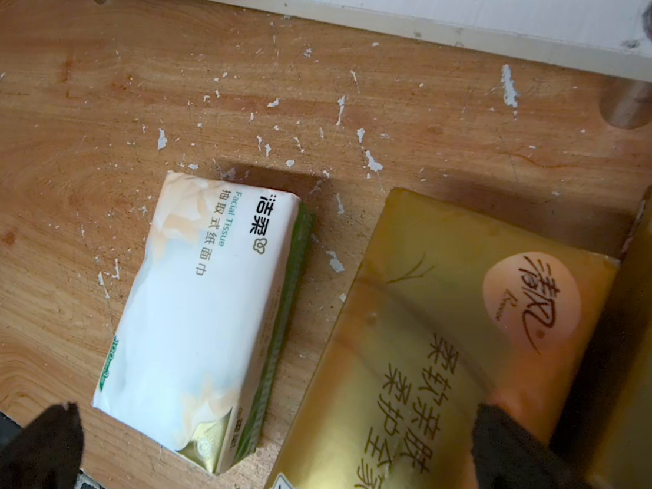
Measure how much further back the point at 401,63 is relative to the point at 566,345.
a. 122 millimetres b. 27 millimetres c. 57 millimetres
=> a
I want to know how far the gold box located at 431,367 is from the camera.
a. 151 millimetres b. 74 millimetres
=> a
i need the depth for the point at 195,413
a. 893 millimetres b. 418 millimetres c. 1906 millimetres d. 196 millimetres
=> d
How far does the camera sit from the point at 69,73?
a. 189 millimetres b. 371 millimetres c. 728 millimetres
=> b
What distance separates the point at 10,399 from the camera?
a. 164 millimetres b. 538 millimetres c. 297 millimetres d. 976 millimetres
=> c
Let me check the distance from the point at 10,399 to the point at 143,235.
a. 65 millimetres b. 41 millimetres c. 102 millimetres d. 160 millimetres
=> d
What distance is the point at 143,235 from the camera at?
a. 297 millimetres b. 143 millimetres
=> a
